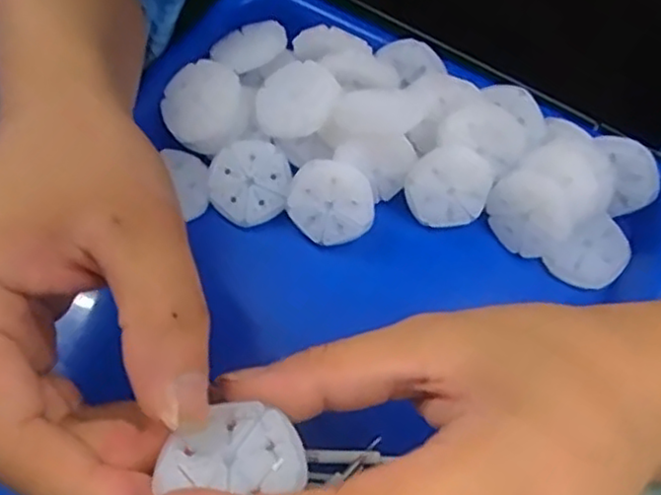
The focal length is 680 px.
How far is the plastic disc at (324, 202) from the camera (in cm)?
29.4
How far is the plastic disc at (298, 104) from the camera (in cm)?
30.1
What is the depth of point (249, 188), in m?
0.304
